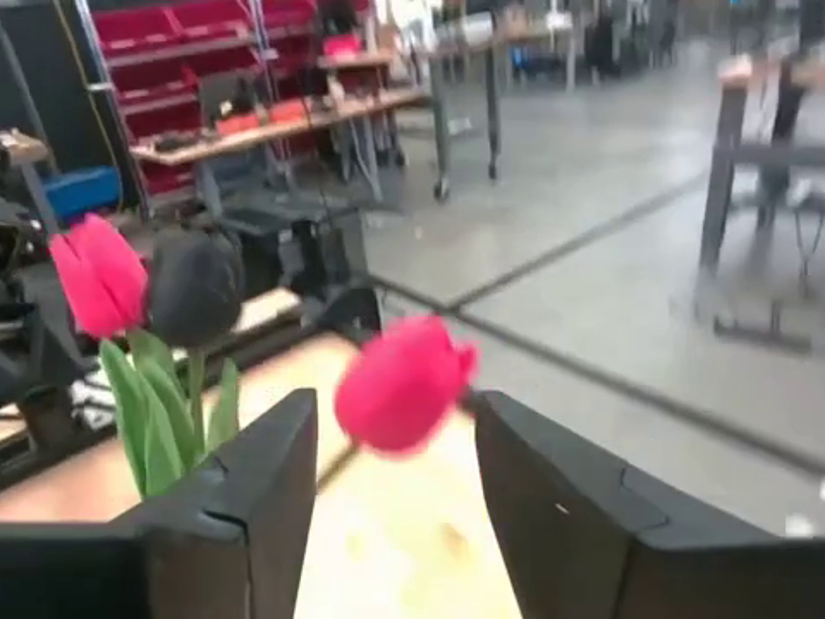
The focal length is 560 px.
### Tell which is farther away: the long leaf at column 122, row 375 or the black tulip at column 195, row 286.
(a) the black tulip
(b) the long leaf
(b)

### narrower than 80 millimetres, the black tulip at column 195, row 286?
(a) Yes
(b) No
(a)

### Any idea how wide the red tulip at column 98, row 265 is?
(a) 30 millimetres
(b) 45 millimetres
(a)

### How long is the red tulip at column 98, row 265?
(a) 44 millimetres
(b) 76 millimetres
(a)

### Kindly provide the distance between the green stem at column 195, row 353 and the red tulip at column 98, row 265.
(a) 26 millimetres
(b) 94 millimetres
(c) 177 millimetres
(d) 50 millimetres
(d)

